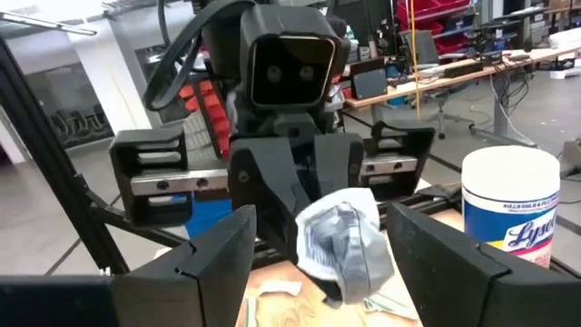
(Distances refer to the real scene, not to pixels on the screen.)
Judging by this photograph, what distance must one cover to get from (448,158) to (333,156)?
9.055ft

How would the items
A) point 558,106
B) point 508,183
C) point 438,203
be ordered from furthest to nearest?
point 558,106, point 438,203, point 508,183

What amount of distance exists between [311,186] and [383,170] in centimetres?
6.3

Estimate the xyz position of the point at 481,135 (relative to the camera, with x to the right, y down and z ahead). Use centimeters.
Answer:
(180.3, -28.0, 279.2)

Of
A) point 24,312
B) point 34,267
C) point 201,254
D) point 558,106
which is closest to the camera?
point 24,312

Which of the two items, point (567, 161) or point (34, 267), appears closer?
point (567, 161)

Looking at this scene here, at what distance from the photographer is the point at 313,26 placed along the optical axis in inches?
6.32

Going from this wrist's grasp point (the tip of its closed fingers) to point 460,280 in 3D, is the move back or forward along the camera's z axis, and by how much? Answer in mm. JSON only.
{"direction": "back", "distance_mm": 43}

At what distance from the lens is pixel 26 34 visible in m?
4.742

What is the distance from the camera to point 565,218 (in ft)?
5.383

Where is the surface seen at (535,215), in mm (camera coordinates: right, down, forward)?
(297, 62, 358)

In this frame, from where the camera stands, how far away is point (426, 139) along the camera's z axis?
195 millimetres

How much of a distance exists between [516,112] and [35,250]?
4.920 meters

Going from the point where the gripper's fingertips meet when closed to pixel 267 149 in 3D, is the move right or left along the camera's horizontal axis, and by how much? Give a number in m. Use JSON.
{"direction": "left", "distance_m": 0.023}

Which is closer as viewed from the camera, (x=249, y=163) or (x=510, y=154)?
(x=249, y=163)

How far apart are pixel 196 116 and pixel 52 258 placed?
5.697 feet

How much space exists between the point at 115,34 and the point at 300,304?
19.879 ft

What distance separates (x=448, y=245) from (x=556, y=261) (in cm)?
54.4

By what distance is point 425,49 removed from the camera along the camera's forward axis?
9.974 feet

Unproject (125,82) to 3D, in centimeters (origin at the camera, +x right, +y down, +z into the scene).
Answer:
(-301.7, -150.5, 532.2)

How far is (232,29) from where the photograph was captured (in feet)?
0.663

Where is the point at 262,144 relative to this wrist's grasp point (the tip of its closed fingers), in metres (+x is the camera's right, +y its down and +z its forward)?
(-0.026, -0.029, 0.045)

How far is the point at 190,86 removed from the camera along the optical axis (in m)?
2.423

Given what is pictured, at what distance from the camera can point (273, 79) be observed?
16.9cm

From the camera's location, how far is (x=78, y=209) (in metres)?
0.517

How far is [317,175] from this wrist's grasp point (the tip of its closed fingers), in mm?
43
